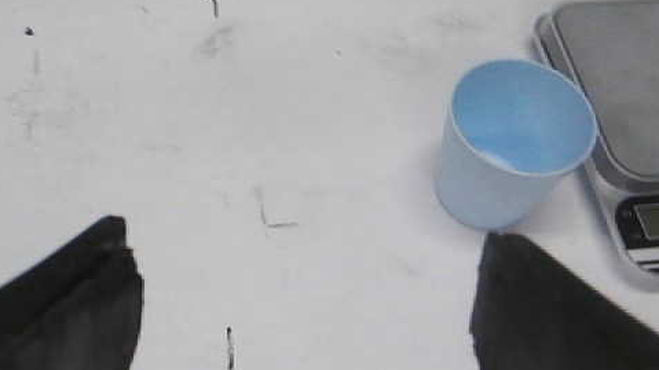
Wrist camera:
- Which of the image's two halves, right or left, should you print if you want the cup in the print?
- right
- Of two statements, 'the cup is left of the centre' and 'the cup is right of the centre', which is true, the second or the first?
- the second
